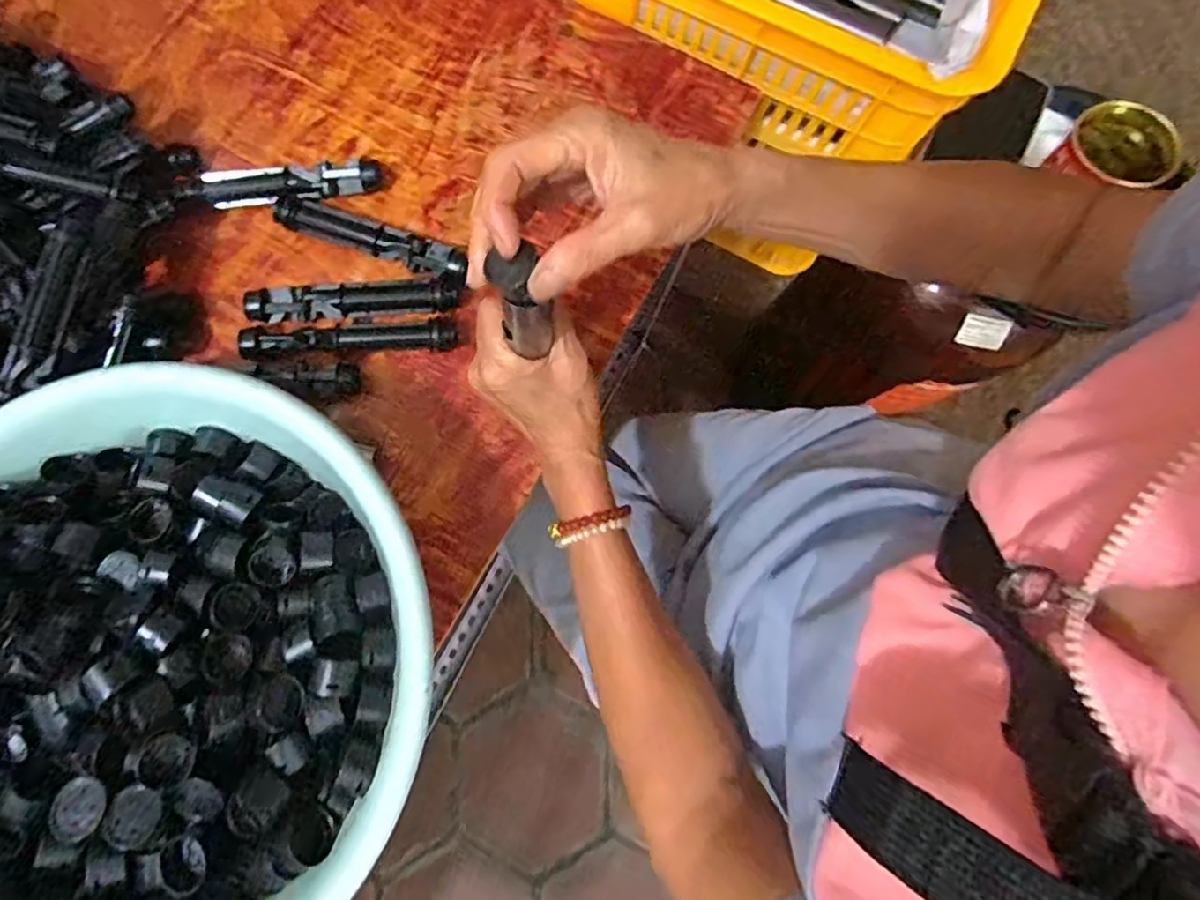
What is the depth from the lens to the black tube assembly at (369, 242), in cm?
47.1
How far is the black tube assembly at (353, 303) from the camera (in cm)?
45.9
